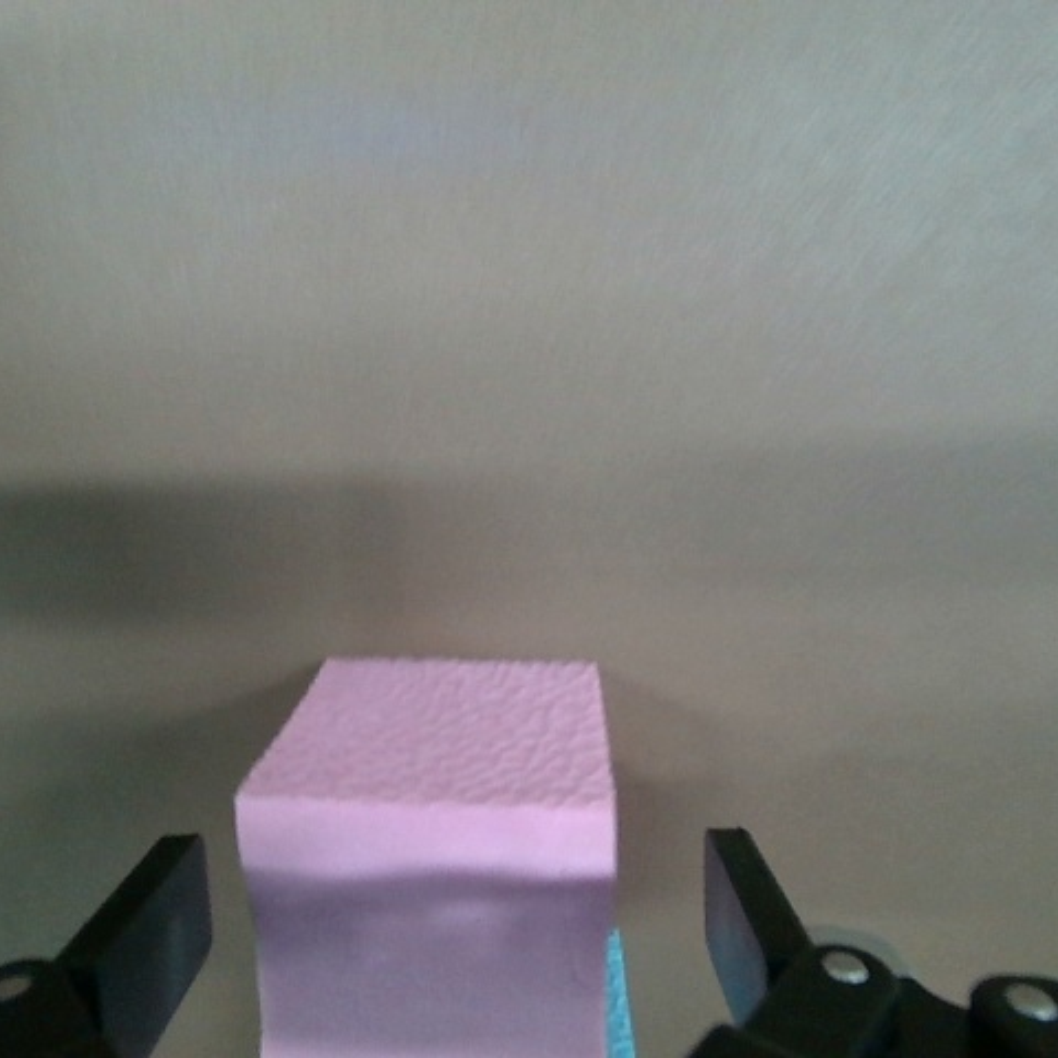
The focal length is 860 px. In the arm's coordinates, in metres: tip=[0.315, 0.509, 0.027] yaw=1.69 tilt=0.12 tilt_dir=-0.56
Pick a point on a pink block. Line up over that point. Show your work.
Pink block: pixel (437, 761)
Where the gripper would land: (460, 843)
Offset right in the picture ≈ -0.001 m
Offset up in the picture ≈ 0.024 m
Picture right, in the arm's axes = (cos(yaw), sin(yaw)) = (cos(1.69), sin(1.69)) = (-0.119, 0.993)
Picture up, in the arm's axes = (-sin(yaw), cos(yaw)) = (-0.993, -0.119)
Move = offset right × picture right + offset up × picture up = -0.001 × (-0.119, 0.993) + 0.024 × (-0.993, -0.119) = (-0.024, -0.004) m
Goal = tip + move = (0.315, 0.509) + (-0.024, -0.004) = (0.291, 0.505) m
Length of the move = √((-0.024)² + (-0.004)²) = 0.024 m
Lined up to begin with (within 0.02 m)? 0.024 ≥ 0.02, so no
